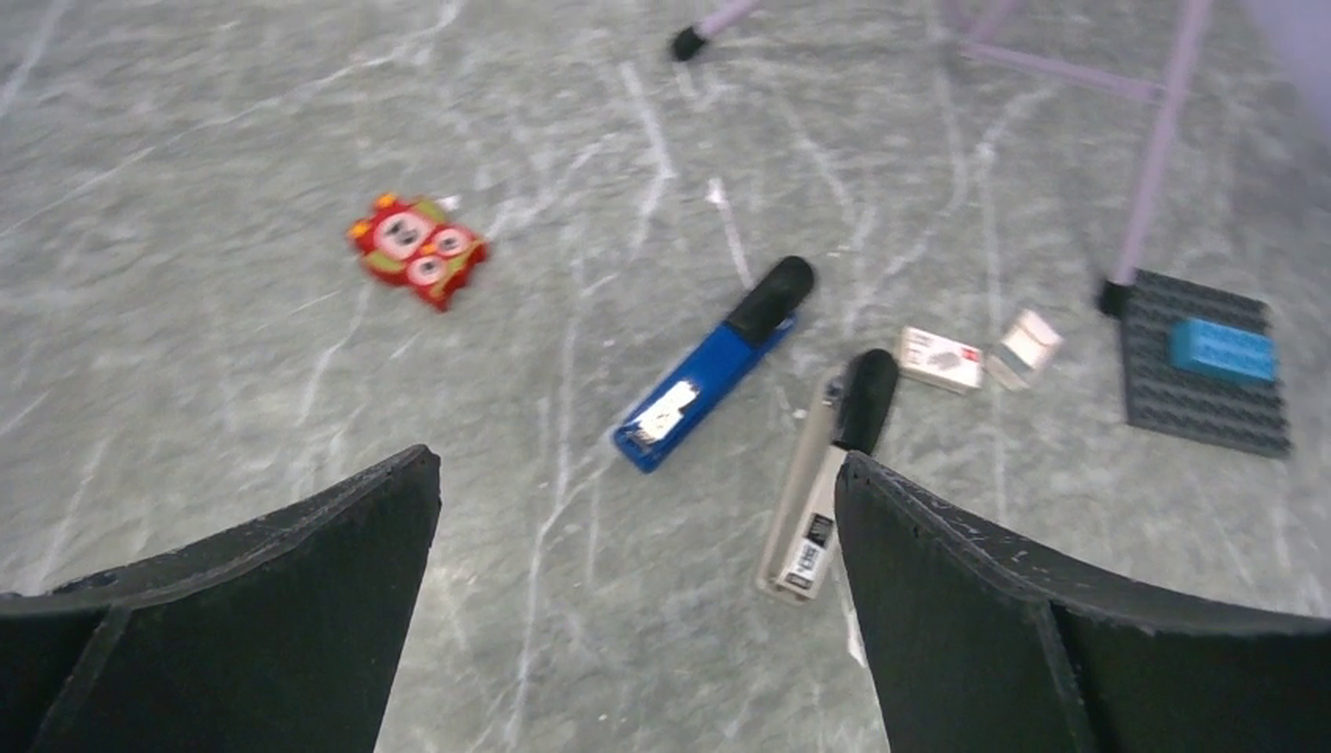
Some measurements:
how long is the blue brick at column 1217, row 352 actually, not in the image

about 0.071 m

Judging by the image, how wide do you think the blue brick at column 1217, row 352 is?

about 0.037 m

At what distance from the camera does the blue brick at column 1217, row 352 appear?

about 0.472 m

